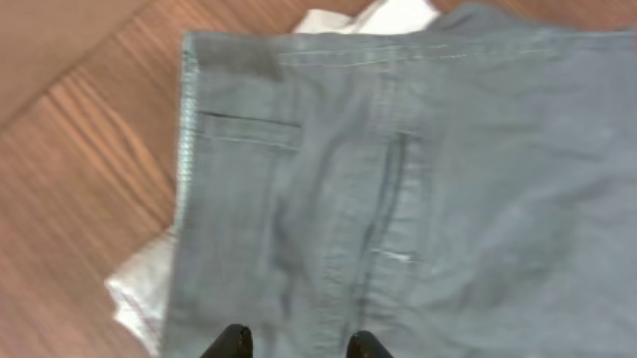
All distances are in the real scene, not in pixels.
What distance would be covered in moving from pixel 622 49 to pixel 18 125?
436 mm

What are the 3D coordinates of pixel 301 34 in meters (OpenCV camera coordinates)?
(-0.012, -0.100, 0.311)

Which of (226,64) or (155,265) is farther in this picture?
(226,64)

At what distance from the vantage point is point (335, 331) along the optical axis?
0.27 meters

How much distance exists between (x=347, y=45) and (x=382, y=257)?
145mm

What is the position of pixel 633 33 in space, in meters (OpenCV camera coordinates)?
(0.227, -0.105, 0.330)

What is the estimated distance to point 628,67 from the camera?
1.068ft

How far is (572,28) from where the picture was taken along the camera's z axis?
33.0 centimetres

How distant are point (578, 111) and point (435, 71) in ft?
0.35

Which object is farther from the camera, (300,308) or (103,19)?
(103,19)

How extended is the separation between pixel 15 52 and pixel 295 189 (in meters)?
0.23

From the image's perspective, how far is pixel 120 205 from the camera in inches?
11.91

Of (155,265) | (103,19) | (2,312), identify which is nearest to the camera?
(155,265)

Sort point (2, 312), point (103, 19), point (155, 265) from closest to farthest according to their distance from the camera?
point (155, 265), point (2, 312), point (103, 19)

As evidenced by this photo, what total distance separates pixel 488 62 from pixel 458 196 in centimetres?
9.9

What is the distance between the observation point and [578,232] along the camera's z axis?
299 millimetres

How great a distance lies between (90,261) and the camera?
11.64 inches

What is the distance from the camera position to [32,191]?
0.30 m

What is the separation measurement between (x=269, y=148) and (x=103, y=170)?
4.82 inches

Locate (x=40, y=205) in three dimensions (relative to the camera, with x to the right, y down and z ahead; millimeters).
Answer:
(-194, 19, 300)

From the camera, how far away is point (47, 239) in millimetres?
297

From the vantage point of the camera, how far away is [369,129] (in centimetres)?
29.4

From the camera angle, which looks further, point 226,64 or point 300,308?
point 226,64
